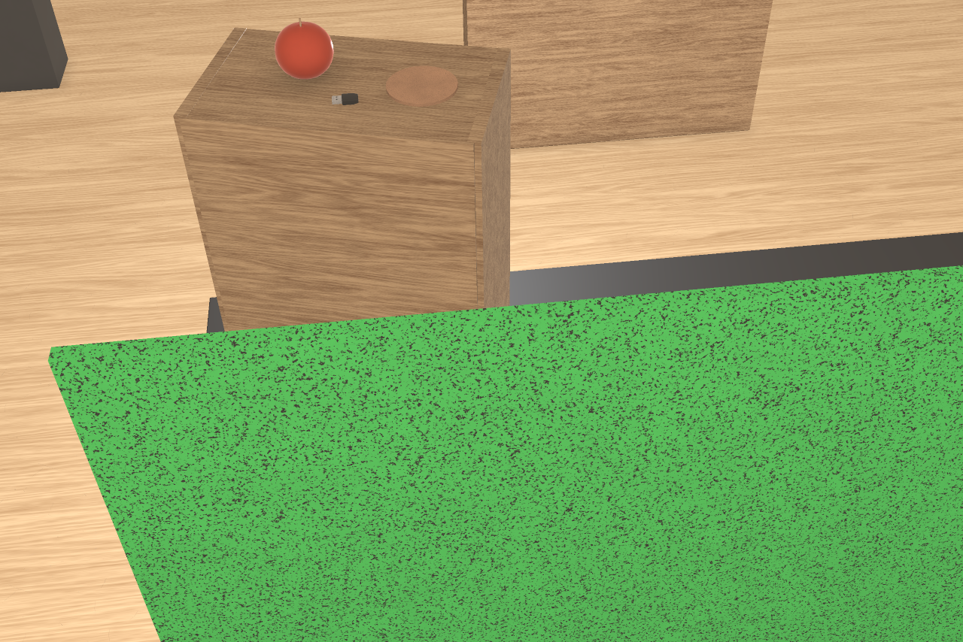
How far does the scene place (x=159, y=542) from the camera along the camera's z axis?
52.16 inches

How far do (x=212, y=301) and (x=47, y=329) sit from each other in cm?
107.3

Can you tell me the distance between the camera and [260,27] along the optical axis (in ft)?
13.348

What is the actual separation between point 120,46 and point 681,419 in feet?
10.800

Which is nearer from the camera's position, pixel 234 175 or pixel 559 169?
pixel 234 175

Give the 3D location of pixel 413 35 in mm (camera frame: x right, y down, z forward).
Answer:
(-248, -1039, 4007)

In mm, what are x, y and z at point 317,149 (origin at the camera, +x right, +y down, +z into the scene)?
(-193, -203, 1302)

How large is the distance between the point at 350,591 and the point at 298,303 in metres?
0.388

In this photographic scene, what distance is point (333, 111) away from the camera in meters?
1.313

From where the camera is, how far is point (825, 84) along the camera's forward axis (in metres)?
3.723

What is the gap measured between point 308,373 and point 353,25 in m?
3.138

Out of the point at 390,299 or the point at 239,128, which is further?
the point at 390,299

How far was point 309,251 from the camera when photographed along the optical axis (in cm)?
141.5

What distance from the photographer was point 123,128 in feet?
11.760

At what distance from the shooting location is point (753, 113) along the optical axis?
3.597 m

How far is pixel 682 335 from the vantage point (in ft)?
3.897

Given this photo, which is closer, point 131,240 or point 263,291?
point 263,291
